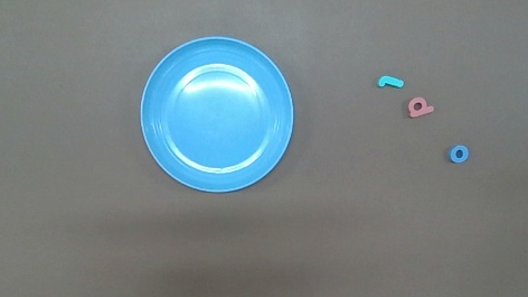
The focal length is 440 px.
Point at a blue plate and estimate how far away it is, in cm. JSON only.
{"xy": [217, 103], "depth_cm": 57.7}
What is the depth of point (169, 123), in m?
0.58
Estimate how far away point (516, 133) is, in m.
0.60
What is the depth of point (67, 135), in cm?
58.6
